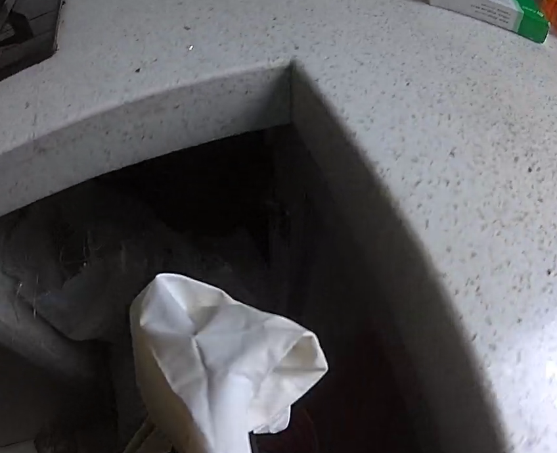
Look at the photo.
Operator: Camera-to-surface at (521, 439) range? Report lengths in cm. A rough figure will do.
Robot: 11 cm
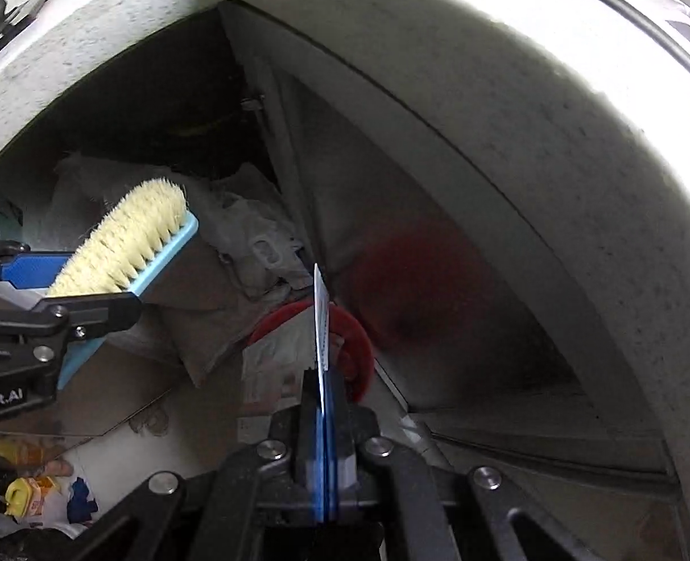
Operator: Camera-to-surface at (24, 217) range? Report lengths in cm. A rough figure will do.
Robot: 31 cm
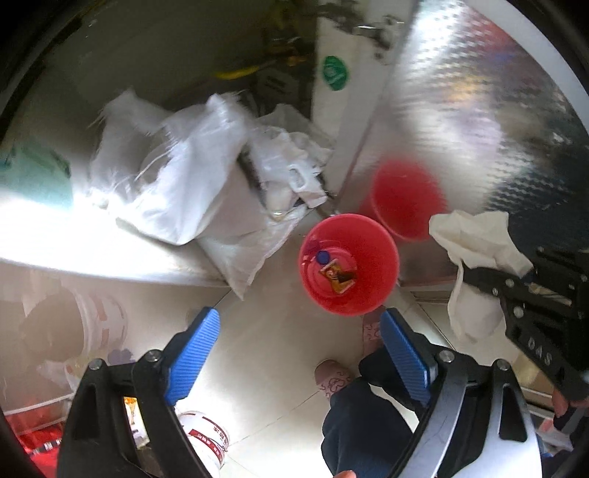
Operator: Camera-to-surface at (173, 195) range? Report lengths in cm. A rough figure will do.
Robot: 22 cm
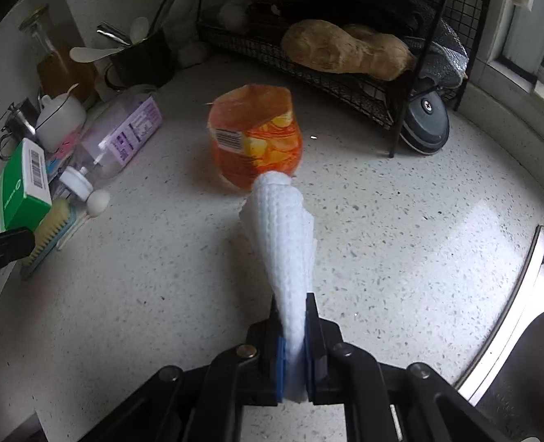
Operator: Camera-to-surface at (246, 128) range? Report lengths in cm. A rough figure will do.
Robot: 14 cm
